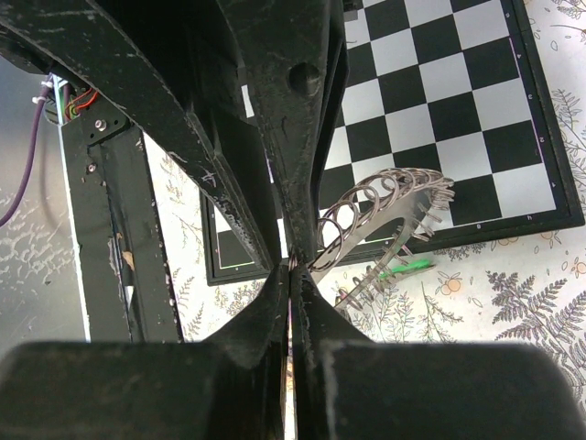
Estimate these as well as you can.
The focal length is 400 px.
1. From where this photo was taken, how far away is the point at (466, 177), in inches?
About 12.3 in from the camera.
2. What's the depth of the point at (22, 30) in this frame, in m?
Roughly 0.078 m.
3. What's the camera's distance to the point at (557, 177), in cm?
It's 28.9 cm away.
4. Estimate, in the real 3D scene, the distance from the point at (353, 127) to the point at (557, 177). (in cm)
That's roughly 16.2 cm.
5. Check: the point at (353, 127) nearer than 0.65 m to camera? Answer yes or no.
Yes
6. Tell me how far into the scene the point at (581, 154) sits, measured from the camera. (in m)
Around 0.303 m.
